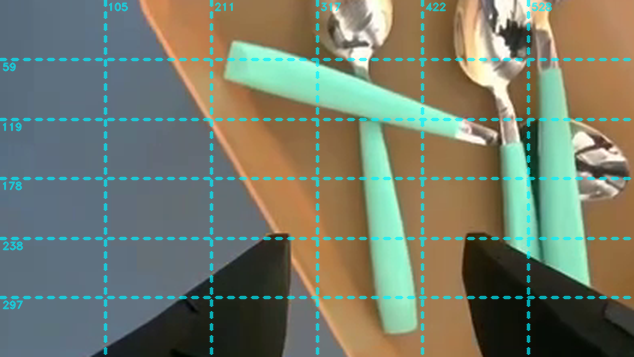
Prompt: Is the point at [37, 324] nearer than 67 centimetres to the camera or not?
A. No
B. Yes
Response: B

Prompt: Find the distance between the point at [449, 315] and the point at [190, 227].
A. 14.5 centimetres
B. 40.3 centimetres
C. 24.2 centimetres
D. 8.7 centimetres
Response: A

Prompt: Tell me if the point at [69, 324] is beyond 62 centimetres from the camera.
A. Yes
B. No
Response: B

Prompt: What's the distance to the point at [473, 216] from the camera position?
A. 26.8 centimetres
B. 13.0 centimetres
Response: A

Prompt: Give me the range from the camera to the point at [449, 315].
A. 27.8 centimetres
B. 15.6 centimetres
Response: A

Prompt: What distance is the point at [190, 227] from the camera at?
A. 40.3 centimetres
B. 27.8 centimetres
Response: B

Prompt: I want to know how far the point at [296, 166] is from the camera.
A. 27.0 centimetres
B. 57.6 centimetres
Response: A

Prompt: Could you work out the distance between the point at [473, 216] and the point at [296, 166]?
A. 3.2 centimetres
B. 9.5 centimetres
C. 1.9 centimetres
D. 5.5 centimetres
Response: B

